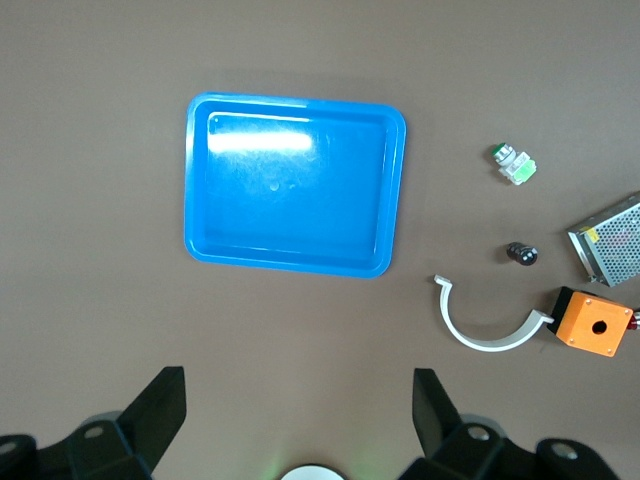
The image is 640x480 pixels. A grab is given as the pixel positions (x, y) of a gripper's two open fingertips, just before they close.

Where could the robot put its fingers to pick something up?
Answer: [[494, 177], [522, 147]]

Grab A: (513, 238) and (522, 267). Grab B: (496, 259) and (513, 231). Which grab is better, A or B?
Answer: A

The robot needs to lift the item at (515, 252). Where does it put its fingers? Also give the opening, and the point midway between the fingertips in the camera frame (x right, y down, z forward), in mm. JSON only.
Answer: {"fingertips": [[511, 266], [527, 238]], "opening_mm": 50, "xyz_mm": [308, 13, 607]}

